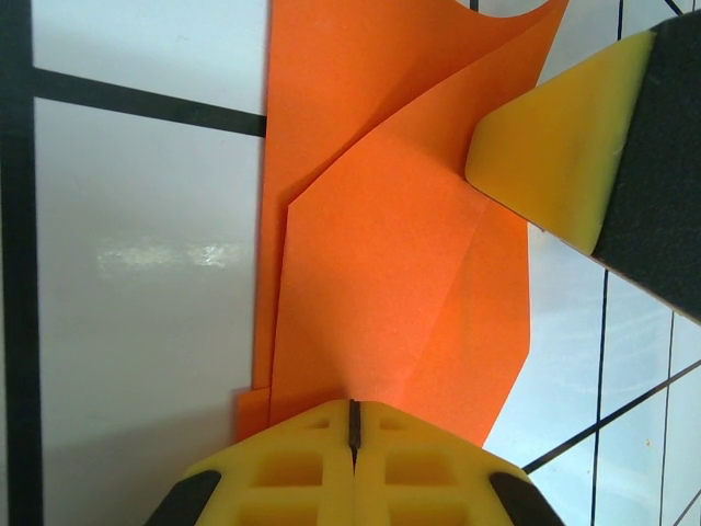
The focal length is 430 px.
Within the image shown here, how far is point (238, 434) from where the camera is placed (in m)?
0.081

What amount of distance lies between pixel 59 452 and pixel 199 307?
2.9 cm

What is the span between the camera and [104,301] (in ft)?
0.215

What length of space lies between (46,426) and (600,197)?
0.303ft

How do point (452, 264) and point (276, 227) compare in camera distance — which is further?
point (452, 264)

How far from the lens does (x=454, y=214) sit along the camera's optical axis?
0.112m

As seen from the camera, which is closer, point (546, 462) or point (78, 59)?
point (78, 59)

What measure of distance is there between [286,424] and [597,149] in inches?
2.83

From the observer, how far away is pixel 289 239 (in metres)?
0.084

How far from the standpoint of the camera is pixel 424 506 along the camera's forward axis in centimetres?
5.9

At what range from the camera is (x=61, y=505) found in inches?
2.51

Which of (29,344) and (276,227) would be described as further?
(276,227)

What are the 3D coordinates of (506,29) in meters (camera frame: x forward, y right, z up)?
(0.122, 0.045, 0.067)

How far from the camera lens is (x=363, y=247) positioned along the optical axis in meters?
0.094

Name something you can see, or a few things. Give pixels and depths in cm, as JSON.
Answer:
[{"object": "orange paper", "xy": [383, 285], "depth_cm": 9.9}]

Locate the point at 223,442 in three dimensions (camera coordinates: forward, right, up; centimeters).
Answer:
(7.9, -2.3, -3.3)

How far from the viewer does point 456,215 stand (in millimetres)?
112

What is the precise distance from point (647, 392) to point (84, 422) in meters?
0.264
